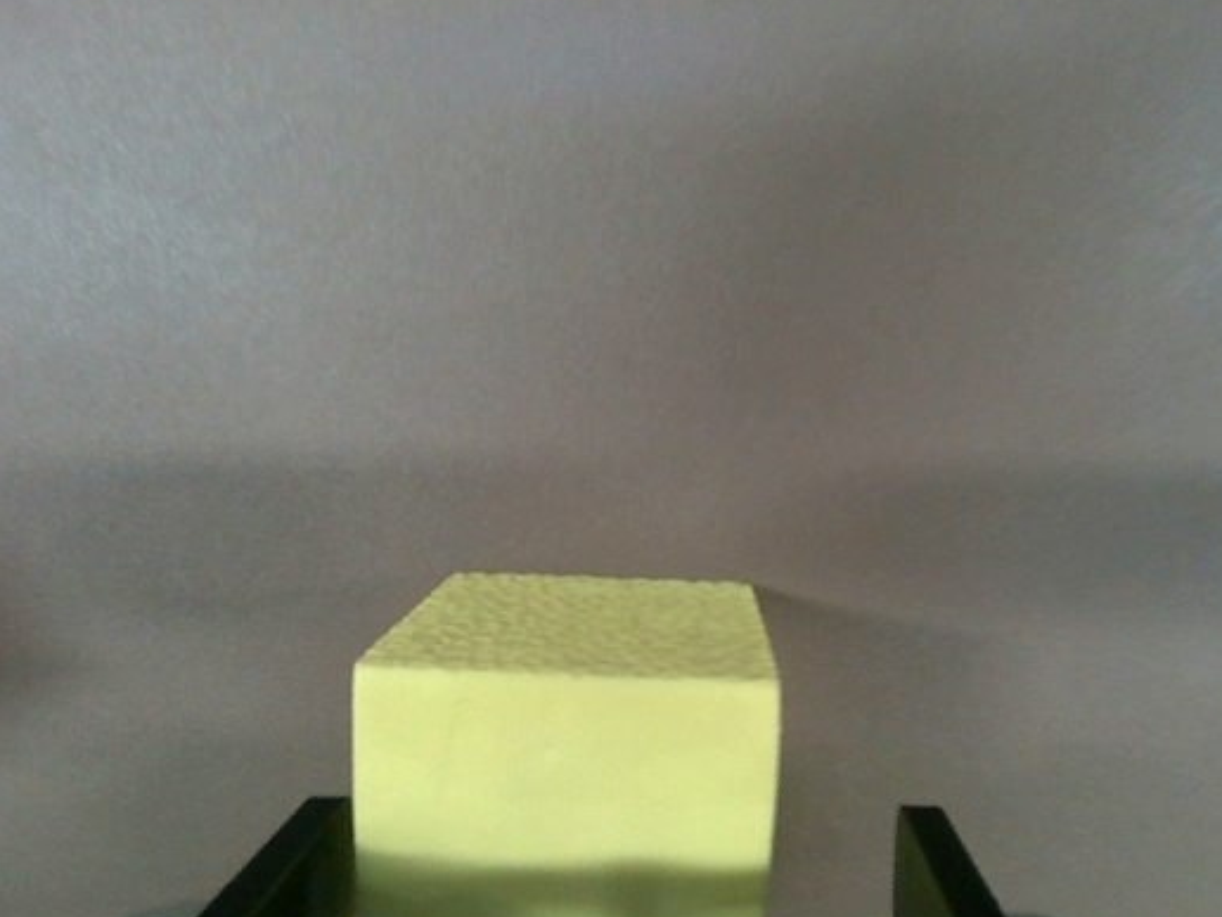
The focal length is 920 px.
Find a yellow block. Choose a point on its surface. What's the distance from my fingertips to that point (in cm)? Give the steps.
Where the fingertips would meet: at (627, 850), depth ≈ 16.4 cm
Yellow block: at (569, 730), depth ≈ 12.6 cm
Forward = object depth - fingertip depth = 12.6 - 16.4 = -3.8 cm
Right of the fingertips ≈ -0.6 cm
Down from the fingertips ≈ -3.1 cm
Total distance = sqrt(forward^2 + right^2 + down^2) = sqrt((-3.8)^2 + (-0.6)^2 + (-3.1)^2) = 4.9 cm
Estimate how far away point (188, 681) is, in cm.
18.7
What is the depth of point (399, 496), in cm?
18.0
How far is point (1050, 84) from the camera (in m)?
0.166
